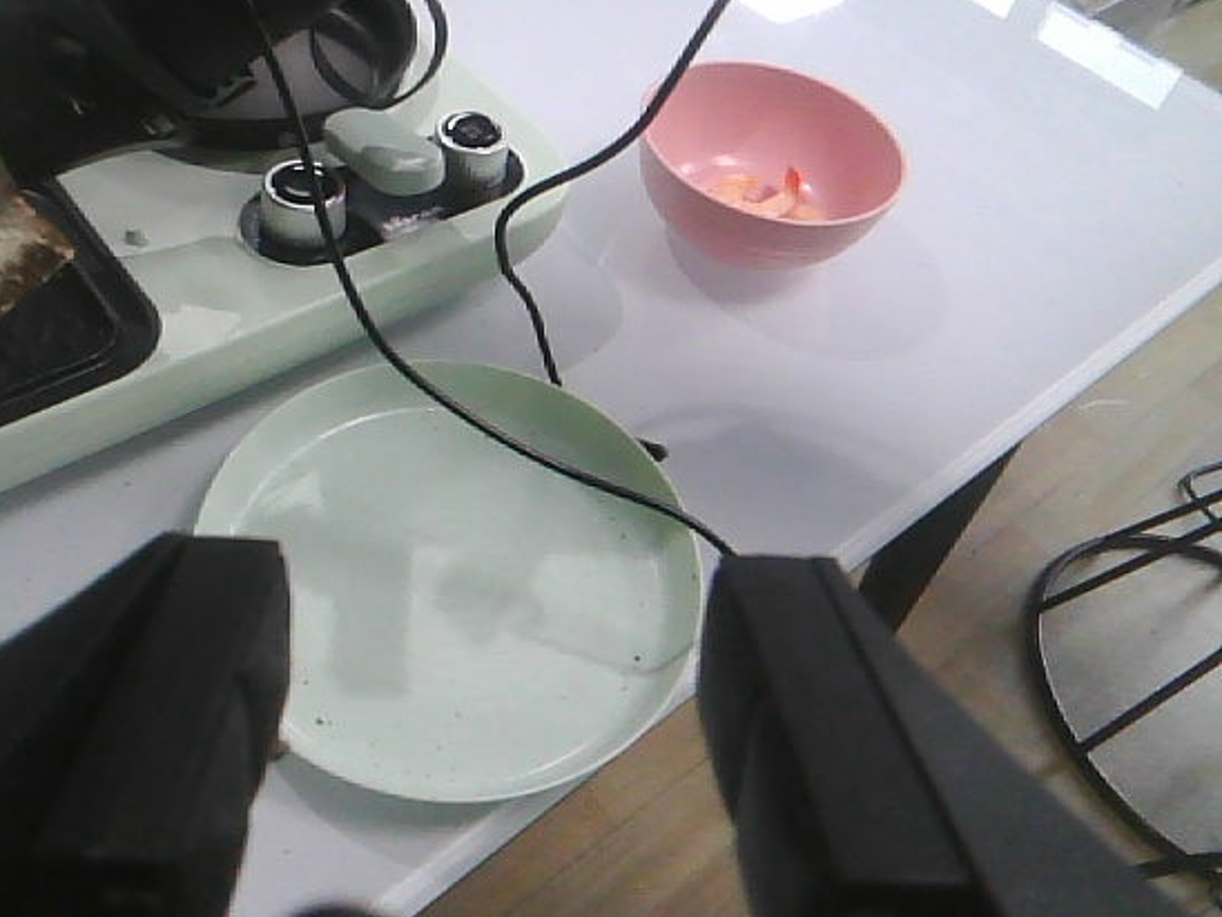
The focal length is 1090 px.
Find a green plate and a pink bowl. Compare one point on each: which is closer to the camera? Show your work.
Green plate: pixel (464, 596), depth ≈ 40.8 cm
Pink bowl: pixel (777, 139), depth ≈ 60.0 cm
Depths: 40.8 < 60.0
Answer: green plate
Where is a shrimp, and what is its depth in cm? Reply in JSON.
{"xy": [765, 190], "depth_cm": 58.8}
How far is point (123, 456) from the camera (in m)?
0.43
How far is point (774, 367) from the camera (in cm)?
52.4
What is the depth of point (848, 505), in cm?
47.2
